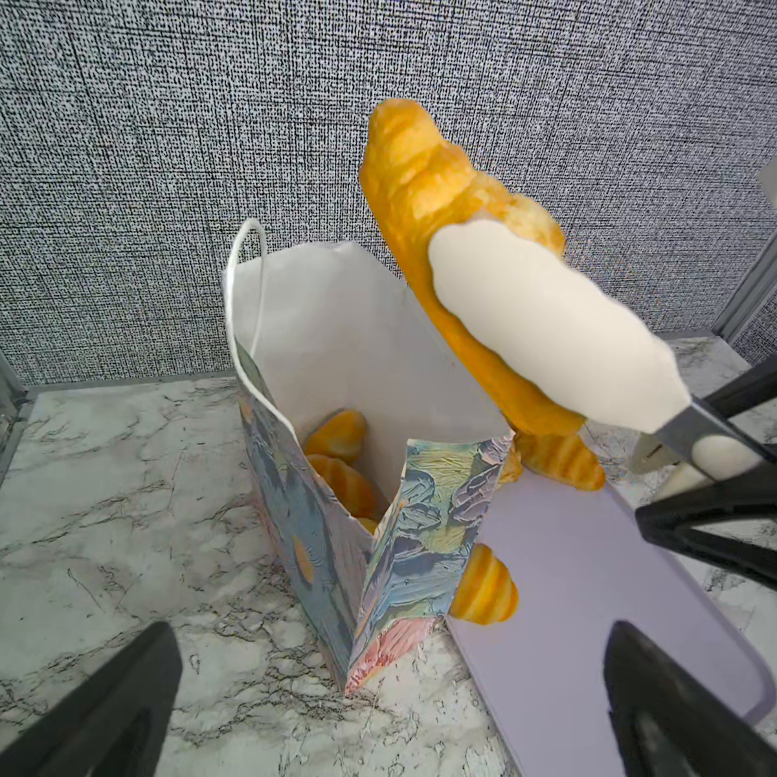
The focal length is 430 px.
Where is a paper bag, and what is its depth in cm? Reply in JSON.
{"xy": [336, 341], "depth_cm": 40.4}
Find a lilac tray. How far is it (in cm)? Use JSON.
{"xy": [590, 575], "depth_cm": 46.0}
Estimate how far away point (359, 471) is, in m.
0.449
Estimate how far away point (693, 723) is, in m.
0.065
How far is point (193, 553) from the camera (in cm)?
43.8
